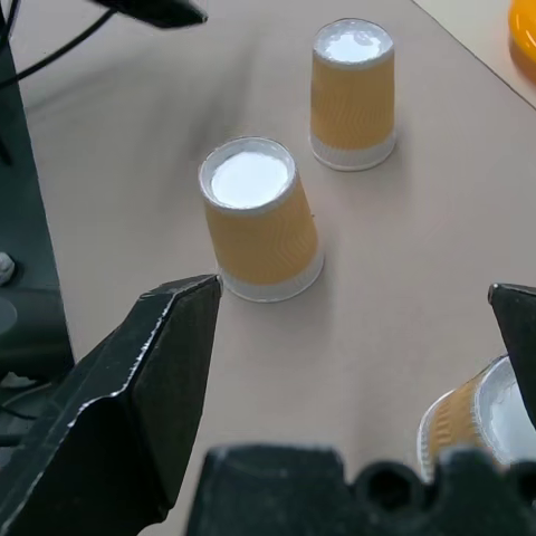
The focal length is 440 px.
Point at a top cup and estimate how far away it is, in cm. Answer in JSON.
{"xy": [352, 136], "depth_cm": 31.1}
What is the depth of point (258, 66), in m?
0.414
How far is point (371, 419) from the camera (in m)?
0.245
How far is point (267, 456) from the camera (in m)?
0.048
